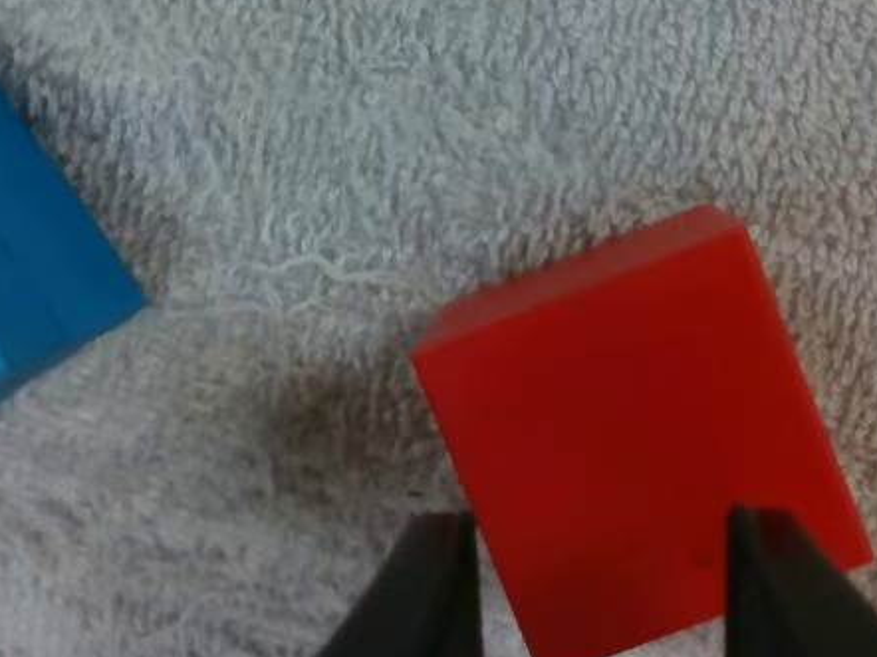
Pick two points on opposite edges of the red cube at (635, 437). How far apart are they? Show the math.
Actual size ≈ 4.6 cm
Opposite edges: (566, 260), (706, 619)
Size in pixels = sqrt((706 - 566)^2 + (619 - 260)^2) = 385 px
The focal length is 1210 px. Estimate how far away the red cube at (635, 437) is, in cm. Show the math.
Distance from the camera = focal length * actual size / size in pixels = 1210 * 4.6 / 385 = 14.5 cm
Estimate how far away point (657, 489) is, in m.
0.14
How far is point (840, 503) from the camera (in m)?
0.13
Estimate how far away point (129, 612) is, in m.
0.17
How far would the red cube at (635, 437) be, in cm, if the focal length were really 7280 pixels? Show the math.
Distance from the camera = focal length * actual size / size in pixels = 7280 * 4.6 / 385 = 87.0 cm
